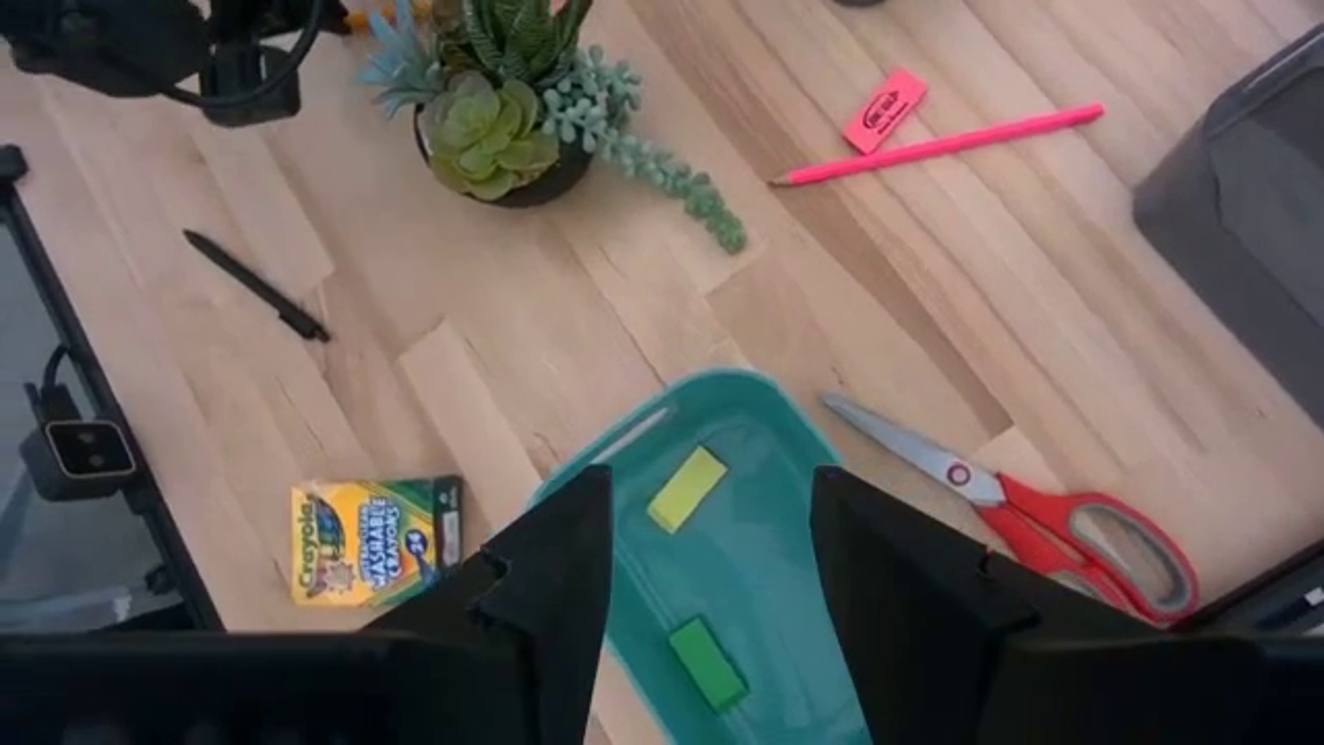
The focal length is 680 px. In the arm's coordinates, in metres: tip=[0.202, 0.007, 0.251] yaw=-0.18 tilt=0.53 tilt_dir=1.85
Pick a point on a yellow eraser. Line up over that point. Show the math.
Yellow eraser: pixel (685, 487)
Spot straight below the gripper: (800, 468)
Error right in the picture: about -0.062 m
Error up in the picture: about -0.011 m
Picture right, in the arm's axes = (cos(yaw), sin(yaw)) = (cos(-0.18), sin(-0.18)) = (0.984, -0.179)
Picture up, in the arm's axes = (-sin(yaw), cos(yaw)) = (0.179, 0.984)
Move = error right * picture right + error up * picture up = -0.062 * (0.984, -0.179) + (-0.011) * (0.179, 0.984) = (-0.063, 0.000) m
New position = tip + move = (0.202, 0.007) + (-0.063, 0.000) = (0.139, 0.007) m
Length of the move = sqrt((-0.063)^2 + 0.000^2) = 0.063 m
Lined up before the move (within 0.02 m)? 0.063 >= 0.02, so no
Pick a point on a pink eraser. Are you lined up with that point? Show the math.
Pink eraser: pixel (886, 110)
Spot straight below the gripper: (800, 468)
Error right in the picture: about 0.051 m
Error up in the picture: about 0.194 m
Picture right, in the arm's axes = (cos(yaw), sin(yaw)) = (cos(-0.18), sin(-0.18)) = (0.984, -0.179)
Picture up, in the arm's axes = (-sin(yaw), cos(yaw)) = (0.179, 0.984)
Move = error right * picture right + error up * picture up = 0.051 * (0.984, -0.179) + 0.194 * (0.179, 0.984) = (0.085, 0.182) m
New position = tip + move = (0.202, 0.007) + (0.085, 0.182) = (0.287, 0.189) m
Length of the move = sqrt(0.085^2 + 0.182^2) = 0.201 m
Lined up (within 0.02 m)? 0.201 >= 0.02, so no
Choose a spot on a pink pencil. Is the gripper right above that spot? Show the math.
Pink pencil: pixel (942, 143)
Spot straight below the gripper: (800, 468)
Error right in the picture: about 0.079 m
Error up in the picture: about 0.173 m
Picture right, in the arm's axes = (cos(yaw), sin(yaw)) = (cos(-0.18), sin(-0.18)) = (0.984, -0.179)
Picture up, in the arm's axes = (-sin(yaw), cos(yaw)) = (0.179, 0.984)
Move = error right * picture right + error up * picture up = 0.079 * (0.984, -0.179) + 0.173 * (0.179, 0.984) = (0.109, 0.156) m
New position = tip + move = (0.202, 0.007) + (0.109, 0.156) = (0.311, 0.163) m
Length of the move = sqrt(0.109^2 + 0.156^2) = 0.190 m
Lined up (within 0.02 m)? 0.190 >= 0.02, so no
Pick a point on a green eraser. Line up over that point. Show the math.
Green eraser: pixel (706, 663)
Spot straight below the gripper: (800, 468)
Error right in the picture: about -0.051 m
Error up in the picture: about -0.104 m
Picture right, in the arm's axes = (cos(yaw), sin(yaw)) = (cos(-0.18), sin(-0.18)) = (0.984, -0.179)
Picture up, in the arm's axes = (-sin(yaw), cos(yaw)) = (0.179, 0.984)
Move = error right * picture right + error up * picture up = -0.051 * (0.984, -0.179) + (-0.104) * (0.179, 0.984) = (-0.069, -0.093) m
New position = tip + move = (0.202, 0.007) + (-0.069, -0.093) = (0.133, -0.086) m
Length of the move = sqrt((-0.069)^2 + (-0.093)^2) = 0.116 m
Lined up before the move (within 0.02 m)? 0.116 >= 0.02, so no
